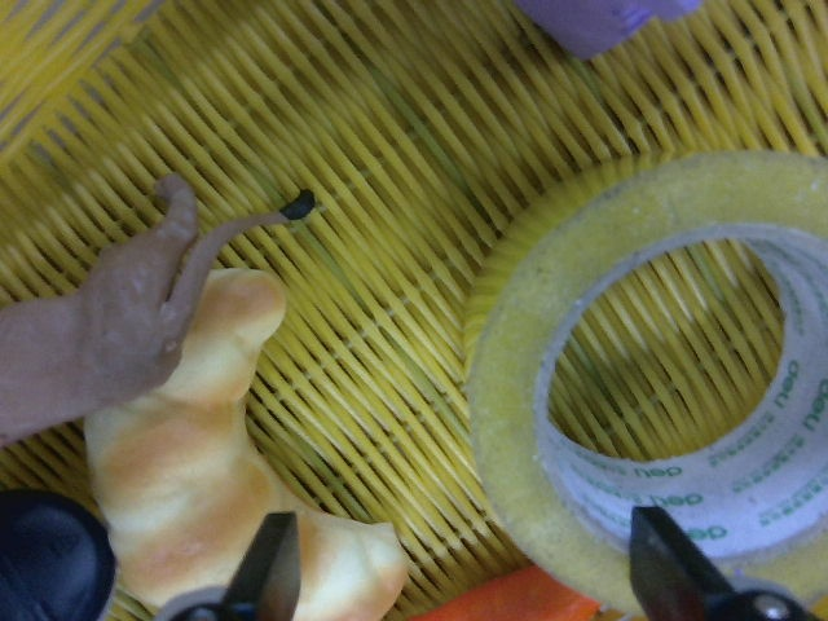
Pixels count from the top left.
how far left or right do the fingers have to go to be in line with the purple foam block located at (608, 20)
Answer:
The left/right displacement of the purple foam block located at (608, 20) relative to the tool tip is 3.0cm to the right.
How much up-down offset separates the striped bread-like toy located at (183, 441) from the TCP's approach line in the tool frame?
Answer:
The up/down offset of the striped bread-like toy located at (183, 441) from the tool axis, in the end effector's frame, is 2.5cm up.
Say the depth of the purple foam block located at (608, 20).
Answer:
Measured from the camera, the purple foam block located at (608, 20) is 12.9cm away.
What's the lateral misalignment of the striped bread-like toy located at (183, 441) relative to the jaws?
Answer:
Measured sideways from the fingers, the position of the striped bread-like toy located at (183, 441) is 7.3cm to the left.
